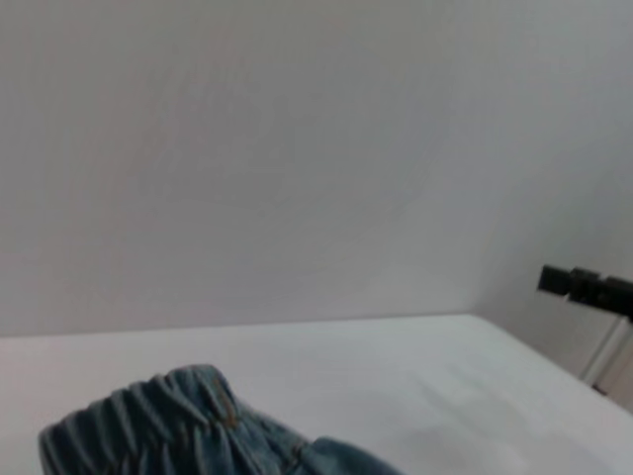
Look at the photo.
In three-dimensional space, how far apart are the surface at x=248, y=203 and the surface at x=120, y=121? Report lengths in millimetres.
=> About 110 millimetres apart.
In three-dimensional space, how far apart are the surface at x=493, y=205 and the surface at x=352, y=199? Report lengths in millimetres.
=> About 209 millimetres apart.
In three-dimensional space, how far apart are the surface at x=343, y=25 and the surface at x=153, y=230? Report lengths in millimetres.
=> About 173 millimetres apart.
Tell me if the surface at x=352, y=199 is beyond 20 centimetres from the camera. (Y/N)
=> Y.
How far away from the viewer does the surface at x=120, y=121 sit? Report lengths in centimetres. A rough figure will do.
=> Looks like 31 centimetres.
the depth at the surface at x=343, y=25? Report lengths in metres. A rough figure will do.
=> Its depth is about 0.38 metres.
